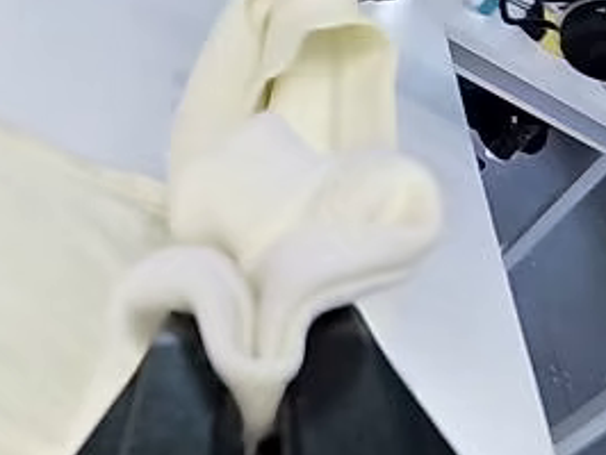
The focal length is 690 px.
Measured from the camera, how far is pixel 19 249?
0.28 m

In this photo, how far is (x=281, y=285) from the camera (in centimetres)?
7.7

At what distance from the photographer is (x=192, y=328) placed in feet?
0.24

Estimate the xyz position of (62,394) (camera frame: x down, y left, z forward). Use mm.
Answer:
(59, 84, 238)

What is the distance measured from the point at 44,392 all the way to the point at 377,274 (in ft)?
0.62

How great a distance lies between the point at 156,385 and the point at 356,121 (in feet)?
0.20

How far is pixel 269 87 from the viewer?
0.404 feet

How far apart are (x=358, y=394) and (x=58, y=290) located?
23.0 centimetres

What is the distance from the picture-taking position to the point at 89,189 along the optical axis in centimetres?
32.6

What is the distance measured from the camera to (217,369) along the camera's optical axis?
0.07 m

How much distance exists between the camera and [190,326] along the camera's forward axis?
2.91 inches

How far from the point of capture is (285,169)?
101 millimetres

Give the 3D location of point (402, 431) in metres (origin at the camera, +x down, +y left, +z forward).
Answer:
(0.019, -0.009, 0.062)

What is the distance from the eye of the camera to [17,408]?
0.23m

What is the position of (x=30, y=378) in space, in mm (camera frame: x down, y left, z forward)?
(53, 94, 237)
